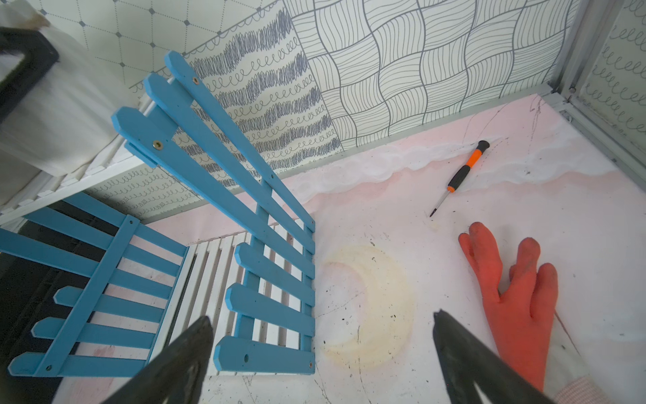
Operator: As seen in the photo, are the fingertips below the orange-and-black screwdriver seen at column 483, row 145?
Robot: Yes.
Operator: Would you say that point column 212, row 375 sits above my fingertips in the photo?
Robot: No.
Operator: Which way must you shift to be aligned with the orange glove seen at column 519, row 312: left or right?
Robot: In the photo, the orange glove seen at column 519, row 312 is found to the right of the gripper.
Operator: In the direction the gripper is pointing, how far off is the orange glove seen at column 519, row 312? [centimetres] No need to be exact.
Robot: The approach depth from the fingertips to the orange glove seen at column 519, row 312 is about 9 cm.
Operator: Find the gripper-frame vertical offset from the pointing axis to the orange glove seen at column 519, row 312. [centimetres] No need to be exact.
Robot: The up/down offset of the orange glove seen at column 519, row 312 from the tool axis, in the end effector's frame, is 10 cm down.
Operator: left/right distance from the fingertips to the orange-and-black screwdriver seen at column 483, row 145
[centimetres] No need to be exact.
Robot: To be in line with the orange-and-black screwdriver seen at column 483, row 145, the fingertips should slide 25 cm right.
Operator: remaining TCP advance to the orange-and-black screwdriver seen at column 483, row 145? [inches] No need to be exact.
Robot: To be level with the orange-and-black screwdriver seen at column 483, row 145, the gripper must still advance 11 in.
